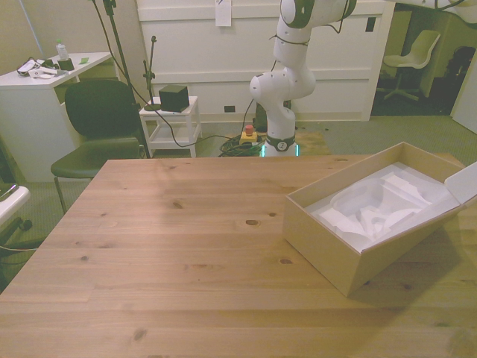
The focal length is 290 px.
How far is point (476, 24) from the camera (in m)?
0.536
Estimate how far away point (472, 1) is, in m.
0.472
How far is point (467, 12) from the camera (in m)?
0.504
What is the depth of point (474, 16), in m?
0.510
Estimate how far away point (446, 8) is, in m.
0.581
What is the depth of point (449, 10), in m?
0.580
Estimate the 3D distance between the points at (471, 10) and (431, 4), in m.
0.127
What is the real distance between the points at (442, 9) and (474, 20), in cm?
8.8
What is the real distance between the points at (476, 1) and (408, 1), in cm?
18.2
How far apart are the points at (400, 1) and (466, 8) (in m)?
0.175
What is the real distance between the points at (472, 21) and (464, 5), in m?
0.062
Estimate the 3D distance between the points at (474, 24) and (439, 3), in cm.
8.9
